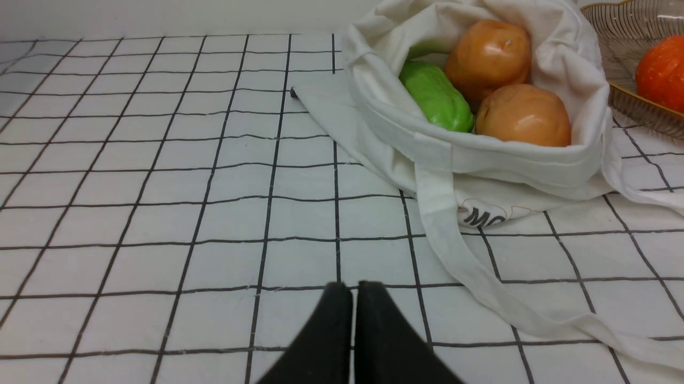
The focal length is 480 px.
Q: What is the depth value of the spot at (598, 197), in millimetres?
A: 340 mm
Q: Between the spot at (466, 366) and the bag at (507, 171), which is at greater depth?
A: the bag at (507, 171)
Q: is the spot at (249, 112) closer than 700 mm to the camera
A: yes
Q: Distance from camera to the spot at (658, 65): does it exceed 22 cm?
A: yes
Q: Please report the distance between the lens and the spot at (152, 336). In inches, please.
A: 10.3 in
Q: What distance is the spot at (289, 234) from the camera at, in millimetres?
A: 319 mm
